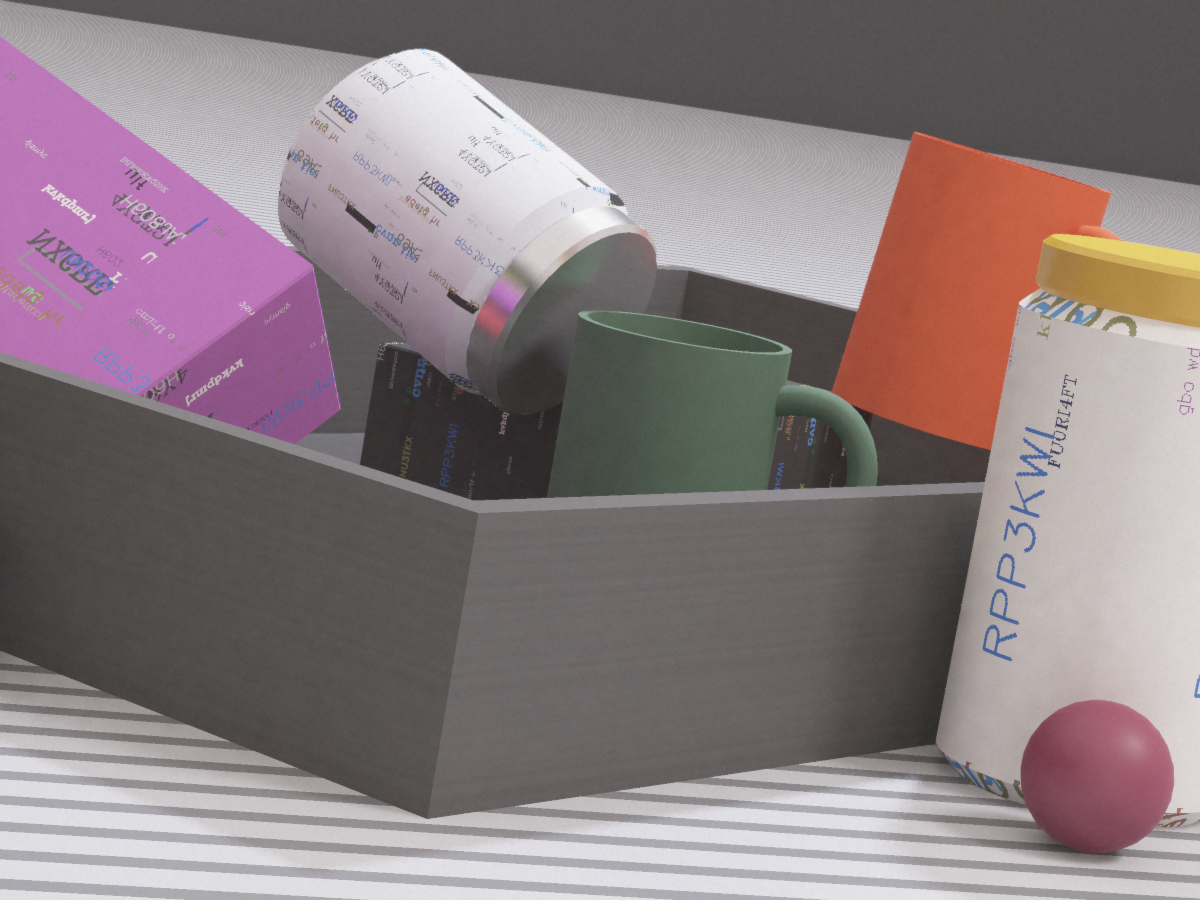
Question: 50 millimeters: is the jar seen at column 460, row 226 wider than that?
Answer: Yes.

Question: 100 millimeters: is the ball seen at column 1097, row 776 wider than that?
Answer: No.

Question: Estimate the actual length of the jar seen at column 460, row 226.
Answer: About 118 millimeters.

